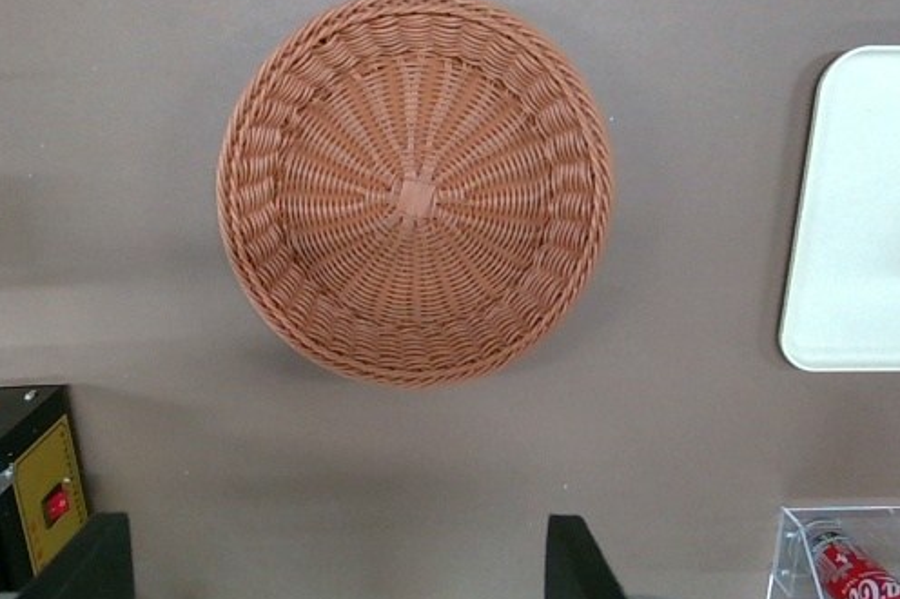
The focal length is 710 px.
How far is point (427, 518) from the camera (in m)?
0.66
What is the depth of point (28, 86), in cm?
55.2
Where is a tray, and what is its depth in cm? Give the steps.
Pixel: (882, 258)
Edges: (876, 48), (876, 369)
Size in the image = 369 - 48 = 321 px
Physical size ≈ 26.6 cm
Distance = focal length · physical size / size in the image = 710 · 26.6 / 321 = 58.8 cm
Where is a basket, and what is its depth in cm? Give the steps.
Pixel: (418, 173)
Edges: (274, 328), (554, 49)
Size in the image = √((554 - 274)² + (328 - 49)²) = 395 px
Physical size ≈ 28.9 cm
Distance = focal length · physical size / size in the image = 710 · 28.9 / 395 = 51.9 cm
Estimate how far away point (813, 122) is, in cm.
55.2
